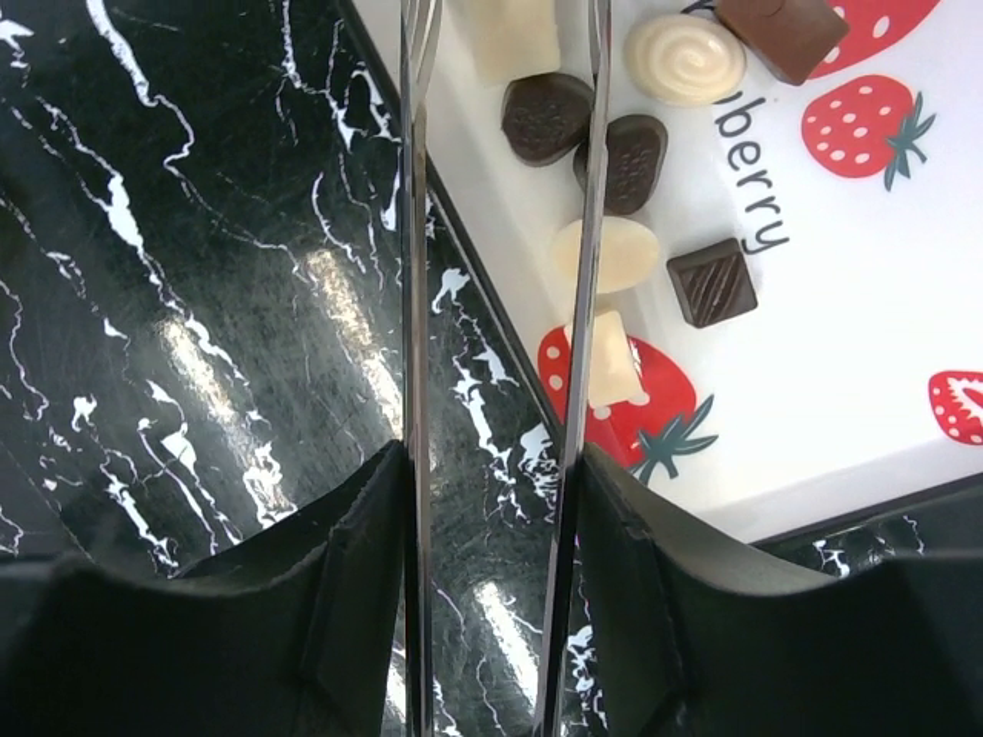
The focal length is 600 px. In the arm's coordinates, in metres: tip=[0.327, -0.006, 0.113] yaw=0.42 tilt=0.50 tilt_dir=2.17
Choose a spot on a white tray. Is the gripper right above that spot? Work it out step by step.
White tray: at (817, 376)
Going straight down, the gripper lands at: (516, 340)
Error right in the image ≈ 0.120 m
Error up in the image ≈ -0.016 m
Image right, in the arm's axes = (cos(yaw), sin(yaw)) = (cos(0.42), sin(0.42)) = (0.913, 0.408)
Image up, in the arm's axes = (-sin(yaw), cos(yaw)) = (-0.408, 0.913)
Move = error right × image right + error up × image up = 0.120 × (0.913, 0.408) + (-0.016) × (-0.408, 0.913) = (0.116, 0.034) m
New position = tip + move = (0.327, -0.006) + (0.116, 0.034) = (0.443, 0.028) m
Distance to move = √(0.116² + 0.034²) = 0.121 m
Lined up (within 0.02 m)? 0.121 ≥ 0.02, so no
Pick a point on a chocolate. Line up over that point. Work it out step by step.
Chocolate: at (711, 280)
Going straight down, the gripper lands at: (516, 340)
Error right in the image ≈ 0.071 m
Error up in the image ≈ 0.025 m
Image right, in the arm's axes = (cos(yaw), sin(yaw)) = (cos(0.42), sin(0.42)) = (0.913, 0.408)
Image up, in the arm's axes = (-sin(yaw), cos(yaw)) = (-0.408, 0.913)
Move = error right × image right + error up × image up = 0.071 × (0.913, 0.408) + 0.025 × (-0.408, 0.913) = (0.055, 0.052) m
New position = tip + move = (0.327, -0.006) + (0.055, 0.052) = (0.382, 0.046) m
Distance to move = √(0.055² + 0.052²) = 0.076 m
Lined up to begin with (within 0.02 m)? 0.076 ≥ 0.02, so no
